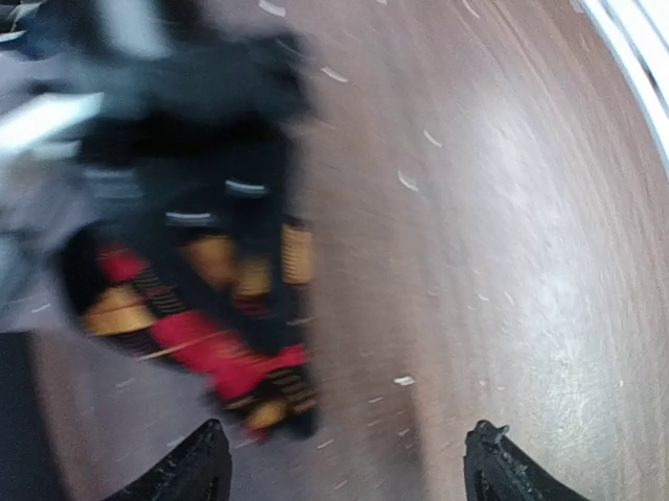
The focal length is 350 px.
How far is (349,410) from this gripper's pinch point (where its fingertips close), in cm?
5.4

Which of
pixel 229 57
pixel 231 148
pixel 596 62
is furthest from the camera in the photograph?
pixel 596 62

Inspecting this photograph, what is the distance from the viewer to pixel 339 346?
0.149 m

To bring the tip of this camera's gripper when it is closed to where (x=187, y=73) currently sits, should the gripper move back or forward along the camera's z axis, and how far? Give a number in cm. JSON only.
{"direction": "back", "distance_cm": 2.3}

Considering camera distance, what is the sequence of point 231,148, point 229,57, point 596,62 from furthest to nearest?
1. point 596,62
2. point 231,148
3. point 229,57

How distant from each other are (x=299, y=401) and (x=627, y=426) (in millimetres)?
153

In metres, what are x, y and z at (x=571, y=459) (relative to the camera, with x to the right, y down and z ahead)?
(0.104, 0.091, 0.120)

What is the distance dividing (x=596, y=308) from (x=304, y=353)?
132mm

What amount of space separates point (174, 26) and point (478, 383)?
169mm

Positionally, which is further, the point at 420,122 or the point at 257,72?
the point at 420,122

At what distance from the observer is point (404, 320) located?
144mm

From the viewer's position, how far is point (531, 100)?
0.458 ft

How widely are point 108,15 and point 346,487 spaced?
0.668 ft

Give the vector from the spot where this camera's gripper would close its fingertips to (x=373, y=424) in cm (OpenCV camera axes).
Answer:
(1.2, 1.8, 4.9)

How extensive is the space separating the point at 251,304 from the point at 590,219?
0.147 meters

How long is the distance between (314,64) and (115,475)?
0.284 metres

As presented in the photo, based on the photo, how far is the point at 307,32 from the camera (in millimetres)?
170

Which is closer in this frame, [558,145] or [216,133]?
[216,133]

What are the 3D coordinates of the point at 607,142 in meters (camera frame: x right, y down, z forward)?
(0.126, -0.057, 0.129)

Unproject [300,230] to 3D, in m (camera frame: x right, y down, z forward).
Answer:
(-0.019, -0.014, 0.155)

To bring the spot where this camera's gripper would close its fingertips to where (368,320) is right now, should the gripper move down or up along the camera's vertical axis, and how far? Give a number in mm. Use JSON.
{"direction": "up", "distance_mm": 28}

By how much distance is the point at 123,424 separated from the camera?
0.172 m

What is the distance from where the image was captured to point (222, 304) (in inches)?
4.43

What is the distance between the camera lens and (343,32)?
0.165m

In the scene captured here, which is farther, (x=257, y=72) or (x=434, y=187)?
(x=434, y=187)

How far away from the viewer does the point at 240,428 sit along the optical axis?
155 millimetres

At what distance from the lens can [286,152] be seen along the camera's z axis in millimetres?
116
